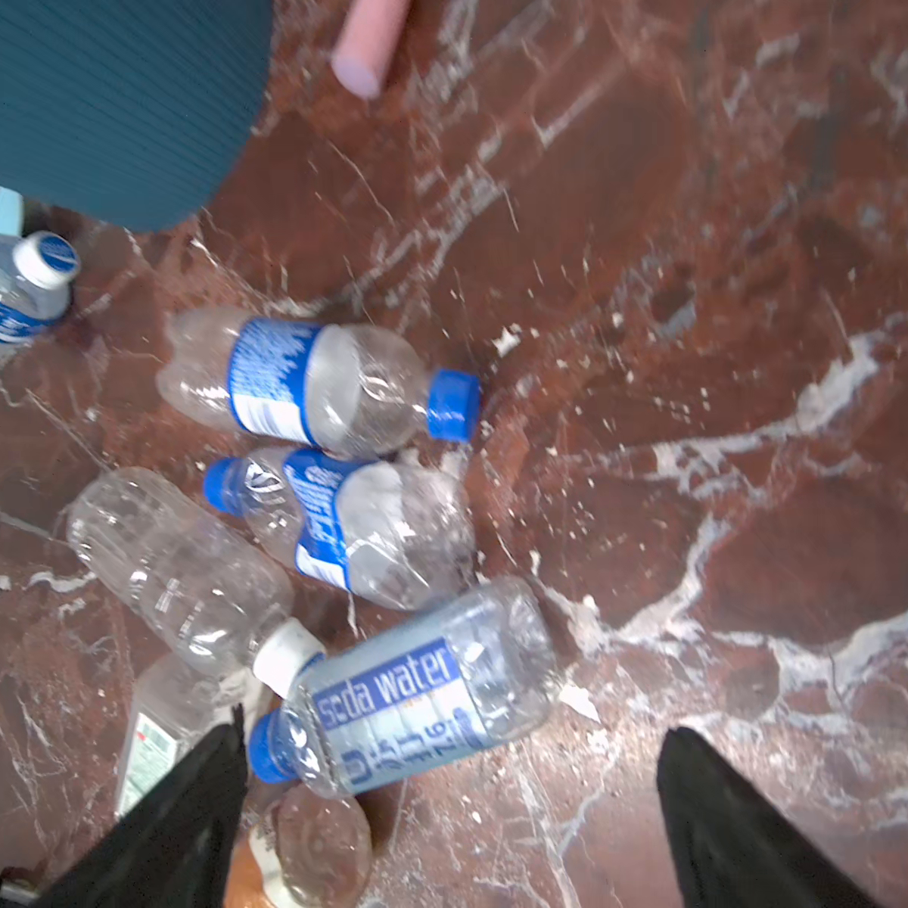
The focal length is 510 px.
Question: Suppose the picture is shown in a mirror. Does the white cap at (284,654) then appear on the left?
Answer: No

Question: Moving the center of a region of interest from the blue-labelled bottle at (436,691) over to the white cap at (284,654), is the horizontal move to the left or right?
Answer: Left

